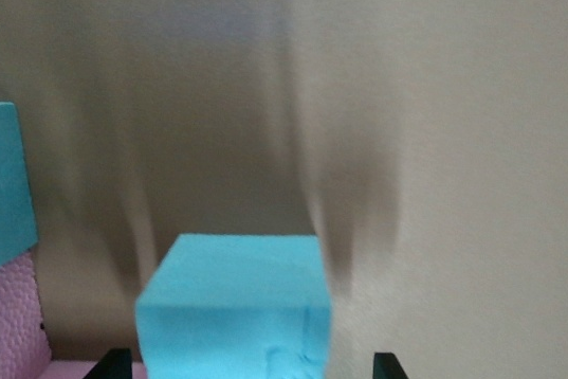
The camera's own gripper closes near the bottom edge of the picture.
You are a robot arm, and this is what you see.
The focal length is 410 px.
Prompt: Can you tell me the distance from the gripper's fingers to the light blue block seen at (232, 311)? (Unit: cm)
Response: Around 6.1 cm, I'd say.

